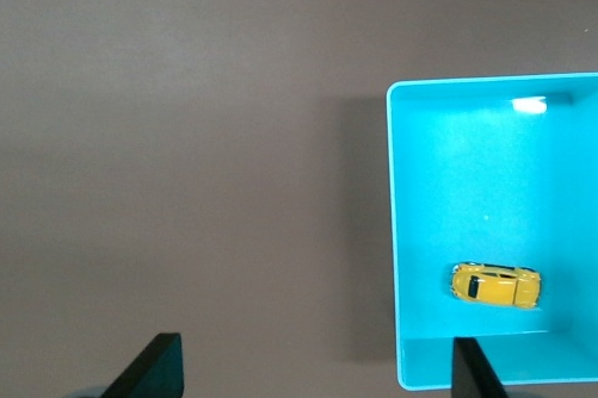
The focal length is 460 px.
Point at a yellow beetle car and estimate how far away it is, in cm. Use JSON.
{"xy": [476, 281], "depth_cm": 53.3}
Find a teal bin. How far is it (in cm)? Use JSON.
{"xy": [511, 165], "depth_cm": 54.9}
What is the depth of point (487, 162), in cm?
55.0
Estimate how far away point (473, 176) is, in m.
0.552
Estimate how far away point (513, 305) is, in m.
0.543
